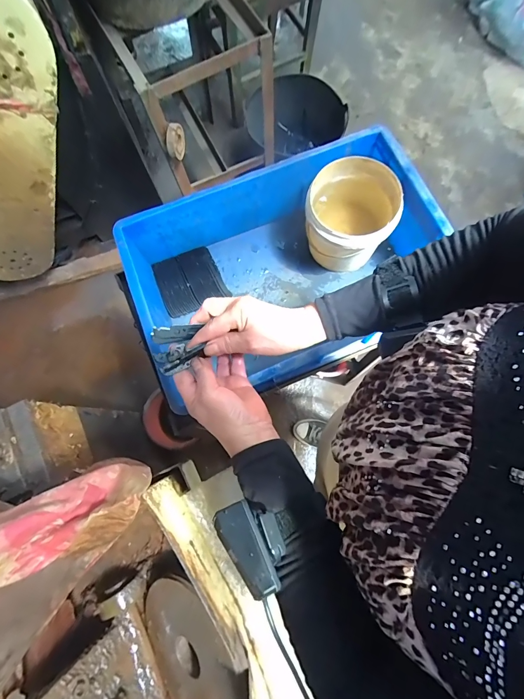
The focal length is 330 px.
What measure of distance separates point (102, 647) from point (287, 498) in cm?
37.5

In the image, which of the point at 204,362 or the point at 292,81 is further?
the point at 292,81

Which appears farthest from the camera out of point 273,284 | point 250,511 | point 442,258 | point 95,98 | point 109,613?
point 95,98

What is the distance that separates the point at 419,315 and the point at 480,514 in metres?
0.212

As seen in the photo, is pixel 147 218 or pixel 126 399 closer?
pixel 147 218

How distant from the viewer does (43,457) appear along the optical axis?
0.564 meters

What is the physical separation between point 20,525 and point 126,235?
1.459 ft

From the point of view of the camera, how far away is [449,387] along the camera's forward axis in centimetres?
21.6

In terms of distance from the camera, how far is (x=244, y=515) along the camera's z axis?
0.908 ft

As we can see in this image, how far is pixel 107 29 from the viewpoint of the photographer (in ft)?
2.789

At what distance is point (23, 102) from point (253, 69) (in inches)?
36.44

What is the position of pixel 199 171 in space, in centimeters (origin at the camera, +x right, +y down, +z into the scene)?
(-28.5, -81.7, 150.8)

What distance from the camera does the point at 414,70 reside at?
1.711 m

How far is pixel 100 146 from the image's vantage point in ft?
3.262

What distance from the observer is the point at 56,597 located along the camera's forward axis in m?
0.414

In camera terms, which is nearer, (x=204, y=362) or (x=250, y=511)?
(x=250, y=511)

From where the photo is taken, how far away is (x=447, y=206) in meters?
1.557

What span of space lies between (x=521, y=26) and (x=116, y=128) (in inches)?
88.64

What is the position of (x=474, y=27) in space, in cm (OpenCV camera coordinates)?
(125.0, -189.5, 193.2)

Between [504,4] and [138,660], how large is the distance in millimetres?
3041

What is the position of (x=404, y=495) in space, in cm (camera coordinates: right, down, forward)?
(8.7, 8.9, 20.2)

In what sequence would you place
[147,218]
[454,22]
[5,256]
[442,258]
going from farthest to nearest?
[454,22] → [5,256] → [147,218] → [442,258]

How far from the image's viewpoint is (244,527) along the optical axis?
27.0cm
